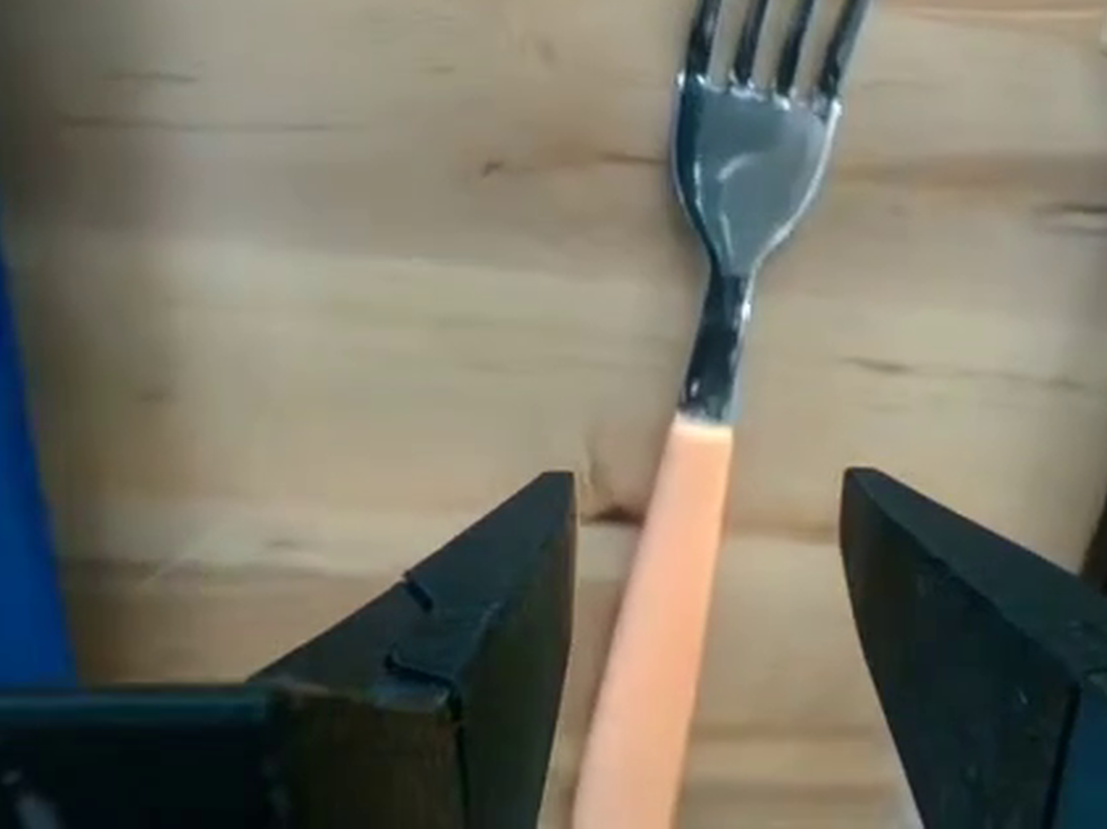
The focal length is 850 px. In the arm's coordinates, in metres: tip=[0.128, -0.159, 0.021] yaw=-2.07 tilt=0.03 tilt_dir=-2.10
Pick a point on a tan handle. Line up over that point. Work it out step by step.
Tan handle: at (649, 693)
Where the gripper would land: (695, 399)
Gap right in the image ≈ -0.007 m
Gap up in the image ≈ -0.056 m
Image right, in the arm's axes = (cos(yaw), sin(yaw)) = (cos(-2.07), sin(-2.07)) = (-0.479, -0.878)
Image up, in the arm's axes = (-sin(yaw), cos(yaw)) = (0.878, -0.479)
Move = gap right · image right + gap up · image up = -0.007 · (-0.479, -0.878) + (-0.056) · (0.878, -0.479) = (-0.046, 0.033) m
Target = tip + move = (0.128, -0.159) + (-0.046, 0.033) = (0.082, -0.126) m
Length of the move = √((-0.046)² + 0.033²) = 0.057 m
Lined up to begin with (within 0.02 m)? 0.057 ≥ 0.02, so no
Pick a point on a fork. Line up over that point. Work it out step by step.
Fork: at (754, 121)
Where the gripper would land: (695, 399)
Gap right in the image ≈ 0.008 m
Gap up in the image ≈ 0.044 m
Image right, in the arm's axes = (cos(yaw), sin(yaw)) = (cos(-2.07), sin(-2.07)) = (-0.479, -0.878)
Image up, in the arm's axes = (-sin(yaw), cos(yaw)) = (0.878, -0.479)
Move = gap right · image right + gap up · image up = 0.008 · (-0.479, -0.878) + 0.044 · (0.878, -0.479) = (0.035, -0.028) m
Target = tip + move = (0.128, -0.159) + (0.035, -0.028) = (0.163, -0.187) m
Length of the move = √(0.035² + (-0.028)²) = 0.045 m
Lined up to begin with (within 0.02 m)? 0.045 ≥ 0.02, so no
